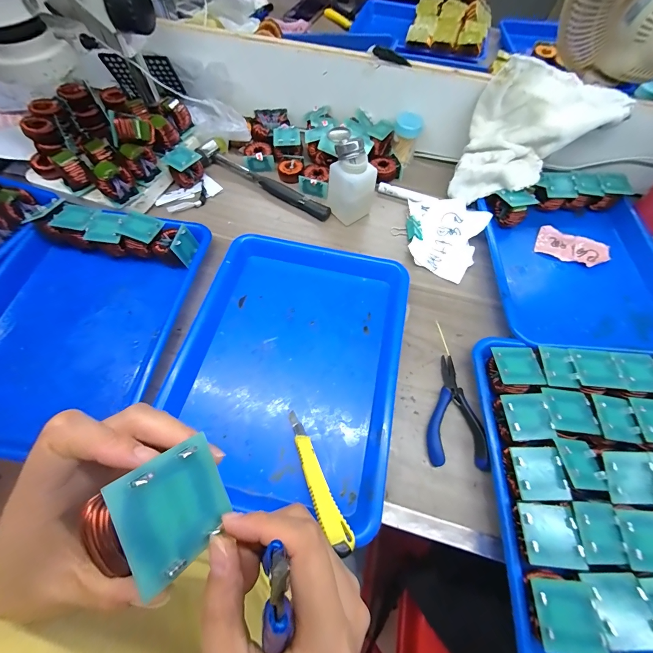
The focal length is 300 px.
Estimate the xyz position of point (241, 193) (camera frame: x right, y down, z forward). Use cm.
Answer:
(-14.6, -22.8, 51.9)

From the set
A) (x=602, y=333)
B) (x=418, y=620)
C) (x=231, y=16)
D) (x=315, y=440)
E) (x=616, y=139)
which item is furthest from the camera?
(x=231, y=16)

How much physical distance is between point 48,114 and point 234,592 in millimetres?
673

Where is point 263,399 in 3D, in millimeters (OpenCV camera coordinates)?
(-73, 85, 353)

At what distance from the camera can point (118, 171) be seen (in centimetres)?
42.9

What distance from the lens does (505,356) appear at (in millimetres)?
337

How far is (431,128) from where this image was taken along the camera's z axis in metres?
0.53

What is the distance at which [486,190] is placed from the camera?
485 millimetres

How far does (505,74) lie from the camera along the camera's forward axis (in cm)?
43.0

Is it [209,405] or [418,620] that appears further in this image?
[418,620]

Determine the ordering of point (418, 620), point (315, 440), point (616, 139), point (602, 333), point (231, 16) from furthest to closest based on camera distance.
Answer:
point (231, 16) > point (616, 139) > point (418, 620) > point (602, 333) > point (315, 440)

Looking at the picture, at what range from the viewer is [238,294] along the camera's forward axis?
1.382 ft

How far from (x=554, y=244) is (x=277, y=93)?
1.760ft

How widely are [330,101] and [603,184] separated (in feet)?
1.55

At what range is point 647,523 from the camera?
10.68 inches

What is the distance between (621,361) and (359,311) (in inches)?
11.85

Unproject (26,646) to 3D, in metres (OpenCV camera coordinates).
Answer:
(-0.167, 0.178, 0.168)

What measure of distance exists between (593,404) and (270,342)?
0.36 m

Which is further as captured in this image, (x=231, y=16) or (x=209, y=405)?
(x=231, y=16)

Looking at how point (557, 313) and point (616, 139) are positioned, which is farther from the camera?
point (616, 139)

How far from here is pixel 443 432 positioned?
34.4 centimetres

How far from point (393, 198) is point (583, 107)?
0.930ft

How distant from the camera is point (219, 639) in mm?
114
